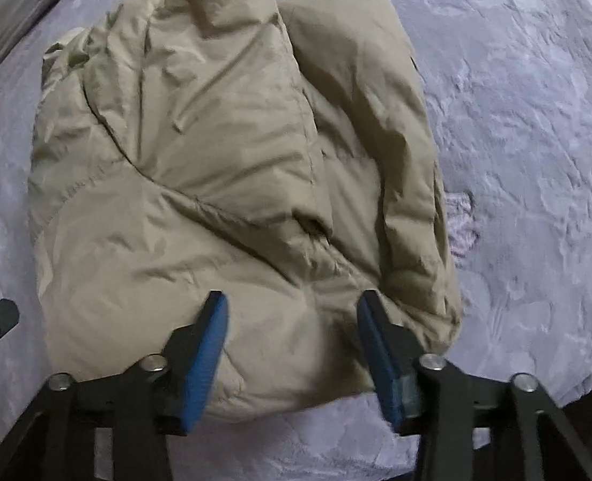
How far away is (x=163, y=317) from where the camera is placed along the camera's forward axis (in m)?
0.114

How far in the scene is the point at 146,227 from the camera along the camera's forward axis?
12.2 centimetres

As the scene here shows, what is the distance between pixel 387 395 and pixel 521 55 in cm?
24.9

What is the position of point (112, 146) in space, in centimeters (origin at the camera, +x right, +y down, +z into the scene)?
(-8.5, -4.2, 13.2)

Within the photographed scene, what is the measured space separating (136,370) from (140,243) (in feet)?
0.203

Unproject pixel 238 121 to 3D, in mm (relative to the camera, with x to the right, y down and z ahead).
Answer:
(-23, -47, 124)

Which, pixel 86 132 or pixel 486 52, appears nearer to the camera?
pixel 86 132

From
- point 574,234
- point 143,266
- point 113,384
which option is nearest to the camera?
point 113,384

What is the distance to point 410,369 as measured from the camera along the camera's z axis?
0.078 meters

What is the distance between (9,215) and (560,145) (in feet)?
1.888

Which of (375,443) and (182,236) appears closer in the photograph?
(182,236)

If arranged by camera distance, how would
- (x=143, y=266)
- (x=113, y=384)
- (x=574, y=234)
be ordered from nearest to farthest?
1. (x=113, y=384)
2. (x=143, y=266)
3. (x=574, y=234)

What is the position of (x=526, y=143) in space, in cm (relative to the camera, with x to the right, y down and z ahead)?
(15.7, -6.2, 17.6)

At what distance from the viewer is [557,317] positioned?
16.1 centimetres

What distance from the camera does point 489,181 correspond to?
0.182m

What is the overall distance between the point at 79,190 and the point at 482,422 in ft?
0.584

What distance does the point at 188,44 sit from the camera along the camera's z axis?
5.13 inches

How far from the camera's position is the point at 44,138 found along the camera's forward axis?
0.134 m

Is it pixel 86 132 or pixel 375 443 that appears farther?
pixel 375 443

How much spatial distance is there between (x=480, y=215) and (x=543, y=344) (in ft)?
0.320

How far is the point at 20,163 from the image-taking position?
31.1 cm

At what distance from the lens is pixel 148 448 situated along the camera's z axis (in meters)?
0.051

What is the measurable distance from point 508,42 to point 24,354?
0.594m
